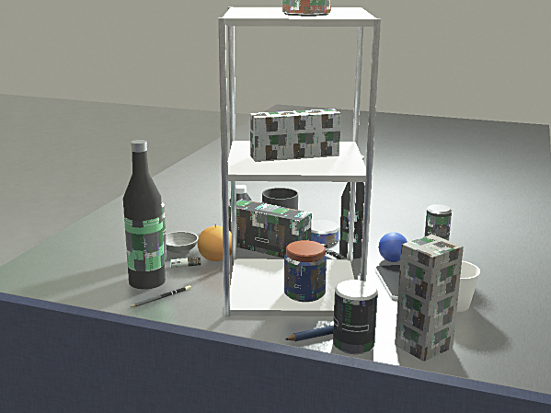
What's the distance from my viewpoint to the battery @ x=185, y=262 in m? Answer in JSON.
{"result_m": 1.56}
checking depth order, the bottle @ x=143, y=224 or pixel x=185, y=233 nearer the camera? Answer in JSON.
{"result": "bottle @ x=143, y=224"}
Okay, the bowl @ x=180, y=241 versus the can @ x=355, y=316: which one's closer to the camera? Answer in JSON.
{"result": "can"}
In this image, is pixel x=349, y=398 over 1.5 metres away from the camera? Answer in JSON.
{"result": false}
How far from the camera would you say pixel x=386, y=212 is in m? Answer in JSON.
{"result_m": 1.90}
How far off is pixel x=258, y=251 from whoever took this picture in m? Answer in JSON.
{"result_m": 1.65}
Tell me the distance between the camera and pixel x=274, y=260. I need it in m. Answer in JSON.
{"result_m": 1.58}
